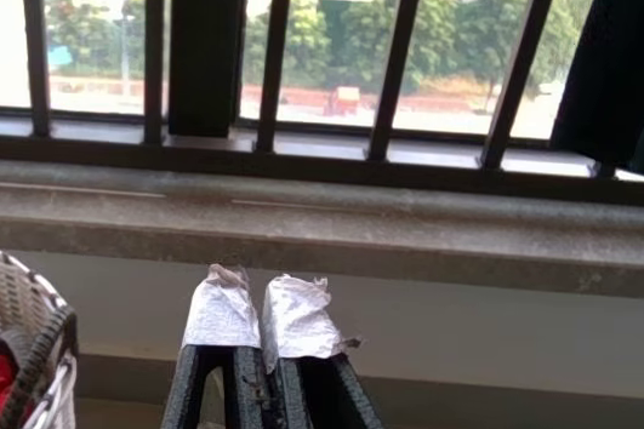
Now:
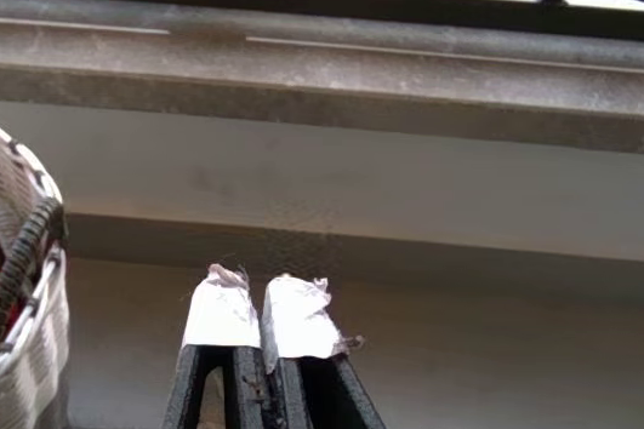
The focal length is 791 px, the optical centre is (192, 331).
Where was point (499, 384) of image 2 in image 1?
out of view
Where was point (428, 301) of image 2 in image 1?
out of view
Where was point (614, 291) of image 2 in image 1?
[577, 424]
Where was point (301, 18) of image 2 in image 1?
[279, 183]
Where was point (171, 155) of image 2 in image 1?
[167, 299]
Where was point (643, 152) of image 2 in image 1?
[583, 293]
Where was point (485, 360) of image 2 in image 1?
out of view
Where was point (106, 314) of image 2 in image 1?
out of view
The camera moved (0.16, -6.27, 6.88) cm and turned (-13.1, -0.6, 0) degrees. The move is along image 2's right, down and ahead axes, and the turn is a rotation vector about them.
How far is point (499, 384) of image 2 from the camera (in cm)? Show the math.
Match in image 1: out of view, so can't triangulate
Depth by eye ≈ 85.7 cm
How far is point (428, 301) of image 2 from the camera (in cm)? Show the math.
Match in image 1: out of view, so can't triangulate
Depth by eye ≈ 91.4 cm
